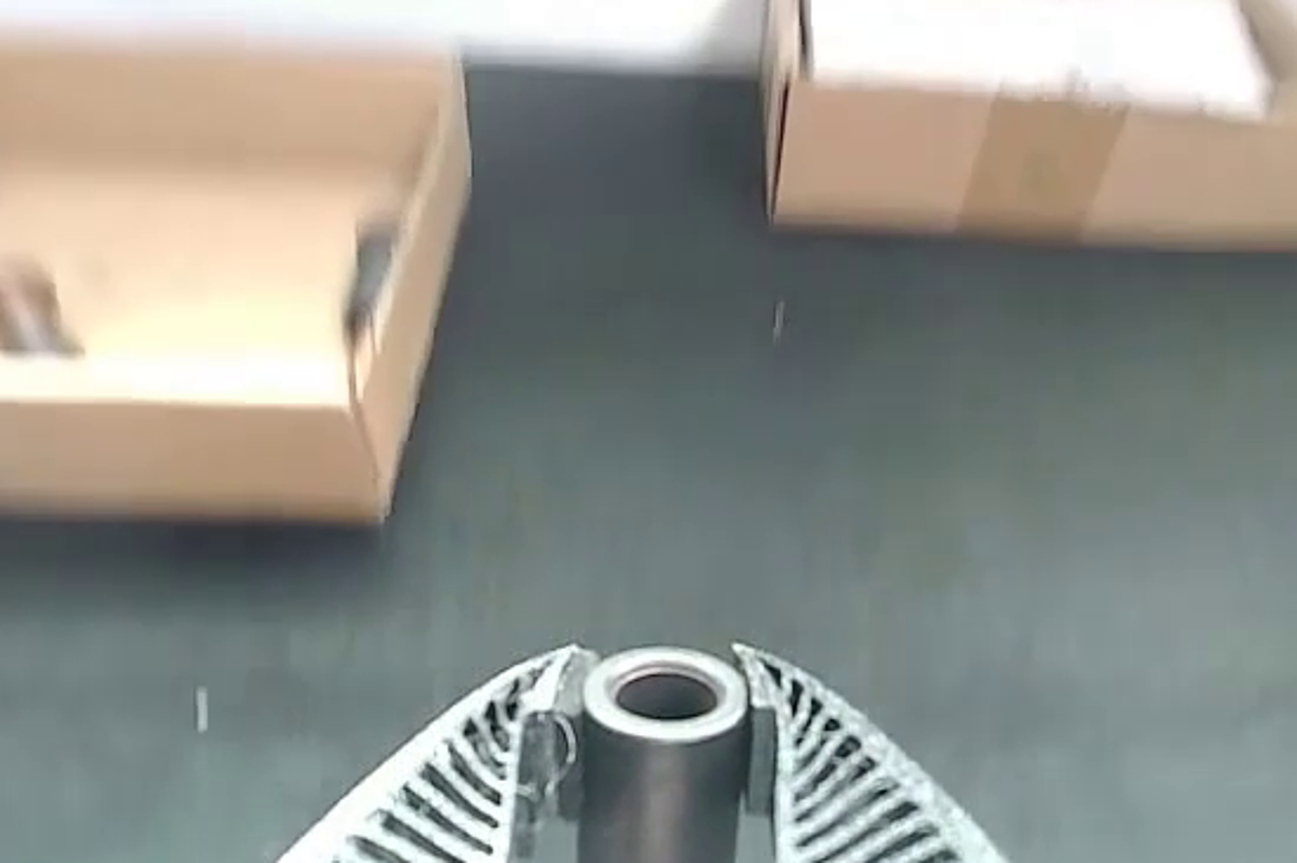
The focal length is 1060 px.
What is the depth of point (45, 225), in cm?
32.6
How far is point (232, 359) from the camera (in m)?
0.295
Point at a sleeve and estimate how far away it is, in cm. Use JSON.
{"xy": [659, 859], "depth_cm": 12.0}
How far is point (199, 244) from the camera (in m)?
0.327
